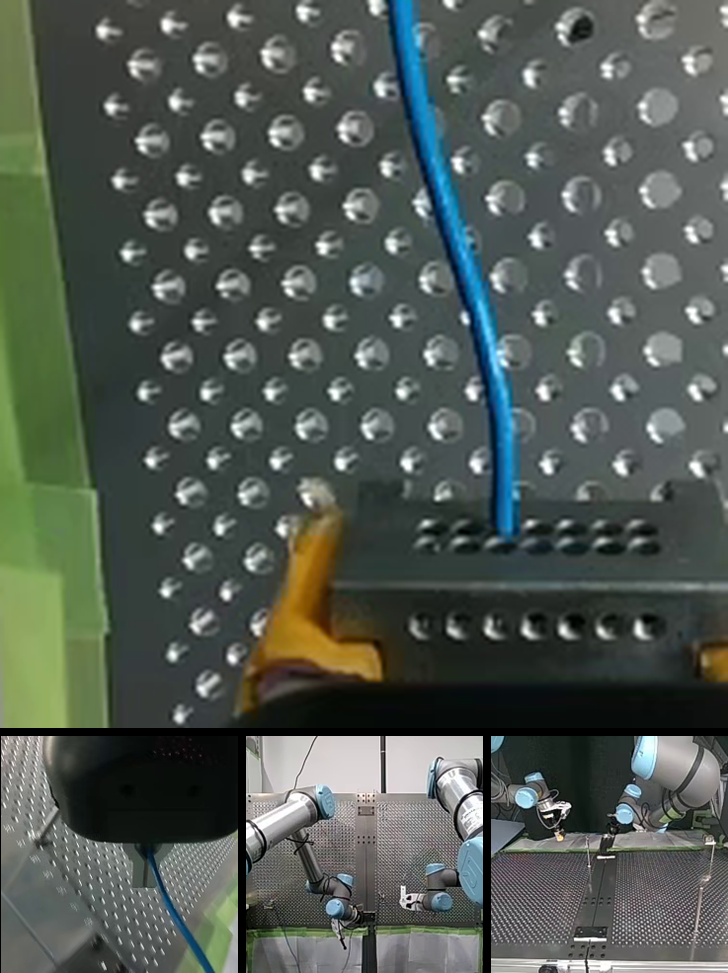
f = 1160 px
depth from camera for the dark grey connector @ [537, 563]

11.3 centimetres

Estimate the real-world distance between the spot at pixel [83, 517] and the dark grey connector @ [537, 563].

27.2 centimetres

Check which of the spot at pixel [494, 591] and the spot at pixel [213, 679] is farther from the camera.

The spot at pixel [213, 679]

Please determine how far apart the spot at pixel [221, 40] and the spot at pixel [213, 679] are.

18.7 centimetres

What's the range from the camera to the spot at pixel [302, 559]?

12.8 centimetres

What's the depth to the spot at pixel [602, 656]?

11.2 centimetres

